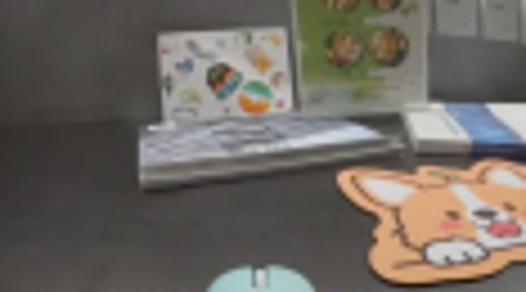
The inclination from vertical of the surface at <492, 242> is 89 degrees.
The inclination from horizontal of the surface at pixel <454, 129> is 2 degrees.
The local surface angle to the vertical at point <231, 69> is 15 degrees.
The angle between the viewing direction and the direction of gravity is 73 degrees.
